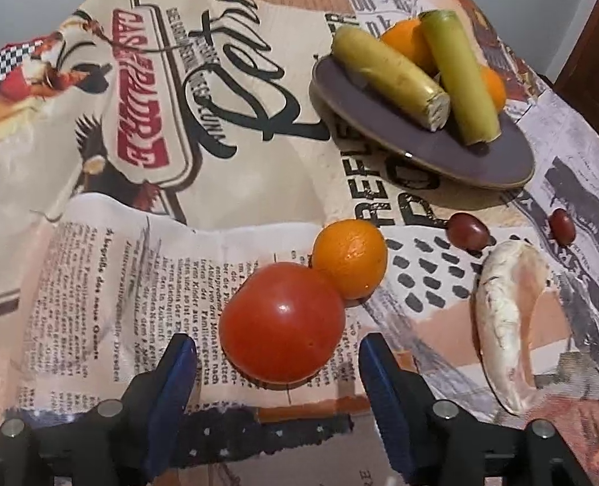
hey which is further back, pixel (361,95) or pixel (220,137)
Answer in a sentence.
Comparing how far pixel (361,95) and pixel (220,137) are from the camera, the farther is pixel (361,95).
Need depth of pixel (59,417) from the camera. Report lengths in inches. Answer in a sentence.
The picture puts pixel (59,417) at a depth of 4.4 inches.
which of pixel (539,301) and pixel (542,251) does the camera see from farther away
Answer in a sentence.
Seen from the camera, of pixel (539,301) and pixel (542,251) the further one is pixel (542,251).
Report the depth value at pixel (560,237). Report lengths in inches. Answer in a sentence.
Along the camera's viewing axis, pixel (560,237) is 8.5 inches out.
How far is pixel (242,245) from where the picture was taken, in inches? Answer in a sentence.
In camera coordinates, pixel (242,245) has a depth of 7.2 inches.
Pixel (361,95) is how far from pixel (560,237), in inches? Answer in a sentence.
distance from pixel (560,237) to pixel (361,95) is roughly 7.6 inches
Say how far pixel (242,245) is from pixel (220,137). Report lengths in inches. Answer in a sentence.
From pixel (242,245) to pixel (220,137) it is 3.2 inches.
